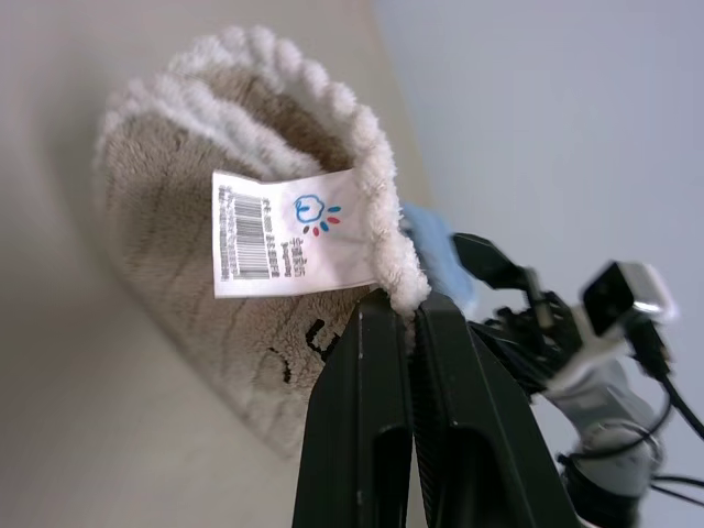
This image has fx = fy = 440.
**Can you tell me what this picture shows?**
A black gripper pinches the white edge of a fuzzy brown cloth item with a printed label, while part of another robot arm is visible on the right.

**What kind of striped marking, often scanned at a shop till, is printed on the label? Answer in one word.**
Barcode

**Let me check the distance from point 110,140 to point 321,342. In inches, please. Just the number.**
3.5

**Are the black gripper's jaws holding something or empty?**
Holding the fabric's edge

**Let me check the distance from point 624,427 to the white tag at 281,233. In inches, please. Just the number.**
13.0

